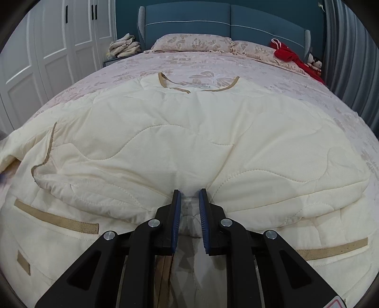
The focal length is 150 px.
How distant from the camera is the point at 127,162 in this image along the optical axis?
12.1 centimetres

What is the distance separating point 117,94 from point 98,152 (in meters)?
0.154

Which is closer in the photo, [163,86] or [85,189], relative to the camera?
[85,189]

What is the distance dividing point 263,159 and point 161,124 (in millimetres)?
101

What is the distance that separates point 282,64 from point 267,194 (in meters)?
1.316

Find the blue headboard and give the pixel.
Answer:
[213, 14]

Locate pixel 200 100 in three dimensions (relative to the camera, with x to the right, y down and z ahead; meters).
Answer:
(0.013, -0.073, 0.172)

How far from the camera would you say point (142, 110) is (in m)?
0.154

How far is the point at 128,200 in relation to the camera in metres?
0.103

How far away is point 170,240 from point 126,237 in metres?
0.025

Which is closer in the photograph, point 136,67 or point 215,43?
point 136,67

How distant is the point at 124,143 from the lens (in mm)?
129

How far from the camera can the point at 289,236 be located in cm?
8.6

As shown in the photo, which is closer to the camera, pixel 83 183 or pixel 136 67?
pixel 83 183

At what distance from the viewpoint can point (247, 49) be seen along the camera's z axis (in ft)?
2.867

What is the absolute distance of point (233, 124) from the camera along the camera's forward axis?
0.144 meters

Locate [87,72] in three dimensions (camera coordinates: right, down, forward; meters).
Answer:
(-1.081, -0.907, 1.063)

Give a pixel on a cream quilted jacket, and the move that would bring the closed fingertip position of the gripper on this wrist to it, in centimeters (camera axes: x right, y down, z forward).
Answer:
(189,132), offset (-0.2, -6.2, 1.1)

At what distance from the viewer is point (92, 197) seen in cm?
9.7

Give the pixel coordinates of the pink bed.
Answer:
(213, 66)

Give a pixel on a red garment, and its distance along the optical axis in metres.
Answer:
(291, 56), 0.809 metres
